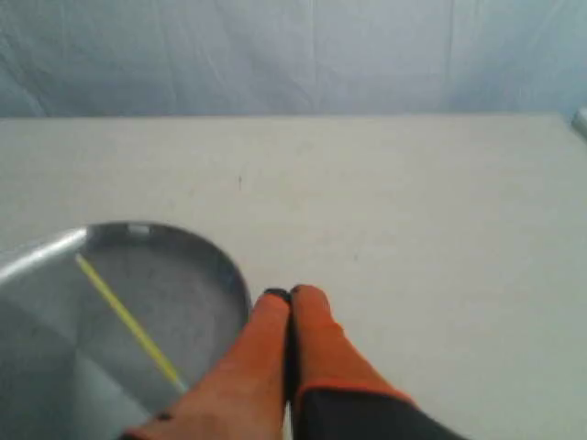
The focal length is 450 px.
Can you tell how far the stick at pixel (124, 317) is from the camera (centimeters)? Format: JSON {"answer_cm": 35.6}
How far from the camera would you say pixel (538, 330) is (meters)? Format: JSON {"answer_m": 0.340}
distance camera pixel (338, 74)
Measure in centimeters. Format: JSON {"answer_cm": 71.7}
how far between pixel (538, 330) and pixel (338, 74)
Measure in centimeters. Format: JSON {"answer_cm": 49.1}
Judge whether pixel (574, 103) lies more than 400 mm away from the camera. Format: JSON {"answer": true}
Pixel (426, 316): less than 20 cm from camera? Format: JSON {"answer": false}
